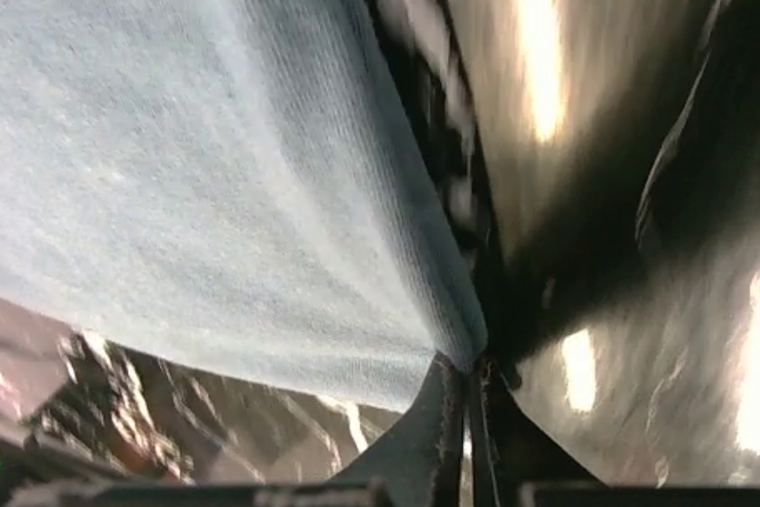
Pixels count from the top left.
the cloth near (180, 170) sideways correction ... 6.1 cm to the left
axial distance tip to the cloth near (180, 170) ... 2.6 cm
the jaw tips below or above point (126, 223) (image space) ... below
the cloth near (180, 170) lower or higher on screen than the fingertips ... higher
